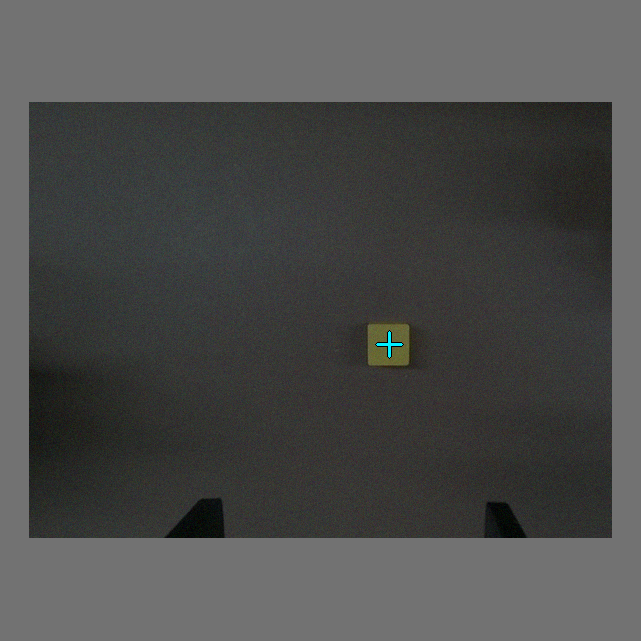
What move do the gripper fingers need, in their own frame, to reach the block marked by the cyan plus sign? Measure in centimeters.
Right by 1.6 centimetres, then up by 2.4 centimetres, then forward by 38.0 centimetres
